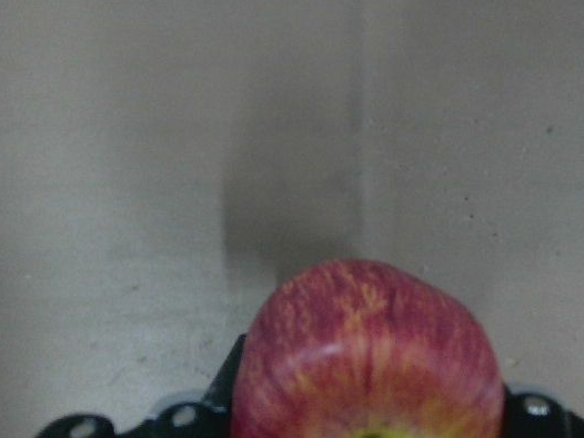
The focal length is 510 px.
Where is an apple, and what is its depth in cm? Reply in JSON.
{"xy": [359, 351], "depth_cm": 10.7}
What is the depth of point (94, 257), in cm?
15.8
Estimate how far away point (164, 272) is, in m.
0.159
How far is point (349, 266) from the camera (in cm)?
12.8
